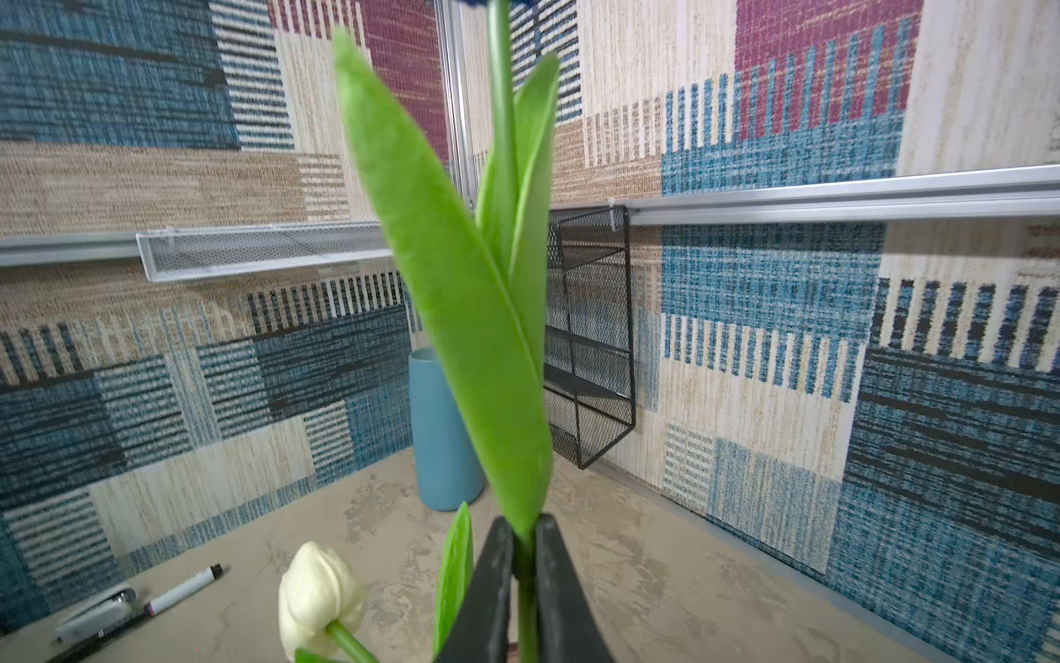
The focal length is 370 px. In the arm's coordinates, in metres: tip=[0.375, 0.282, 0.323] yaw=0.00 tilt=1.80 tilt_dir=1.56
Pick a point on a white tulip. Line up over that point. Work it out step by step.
White tulip: at (322, 592)
Spot straight below the gripper: (520, 540)
Gap right in the picture ≈ -0.086 m
Gap up in the picture ≈ 0.046 m (measured in the arm's xy plane; from this camera angle, the point appears below the landing spot)
Picture right, in the arm's axes = (cos(yaw), sin(yaw)) = (cos(0.00), sin(0.00)) = (1.000, 0.000)
Picture up, in the arm's axes = (-sin(yaw), cos(yaw)) = (0.000, 1.000)
Move = gap right · picture right + gap up · picture up = -0.086 · (1.000, 0.000) + 0.046 · (0.000, 1.000) = (-0.086, 0.046) m
Target = tip + move = (0.375, 0.282) + (-0.086, 0.046) = (0.289, 0.328) m
Distance to move = √((-0.086)² + 0.046²) = 0.098 m
Lined up already (within 0.02 m)? 0.098 ≥ 0.02, so no
